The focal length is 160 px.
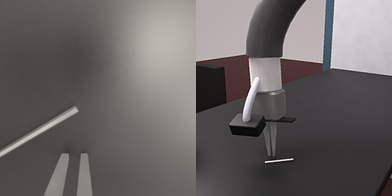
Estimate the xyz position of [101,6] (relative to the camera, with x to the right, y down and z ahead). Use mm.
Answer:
(1, -42, 74)

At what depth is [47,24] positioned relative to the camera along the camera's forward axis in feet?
0.254

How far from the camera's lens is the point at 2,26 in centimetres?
7.9

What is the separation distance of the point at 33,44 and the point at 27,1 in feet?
0.063

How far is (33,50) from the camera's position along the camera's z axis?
0.267 ft

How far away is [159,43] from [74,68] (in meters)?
0.042

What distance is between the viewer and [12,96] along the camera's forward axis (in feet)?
0.291

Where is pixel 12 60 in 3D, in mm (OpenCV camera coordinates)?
(-45, -19, 83)

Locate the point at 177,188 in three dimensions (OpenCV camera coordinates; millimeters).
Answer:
(47, 54, 97)

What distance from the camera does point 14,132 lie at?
0.310 feet

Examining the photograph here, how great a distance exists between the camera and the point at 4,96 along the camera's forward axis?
3.50 inches

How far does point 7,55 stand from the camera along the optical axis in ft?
0.271

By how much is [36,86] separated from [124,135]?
0.179 ft

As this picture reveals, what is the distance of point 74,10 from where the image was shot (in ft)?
0.247

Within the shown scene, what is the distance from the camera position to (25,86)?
0.087m
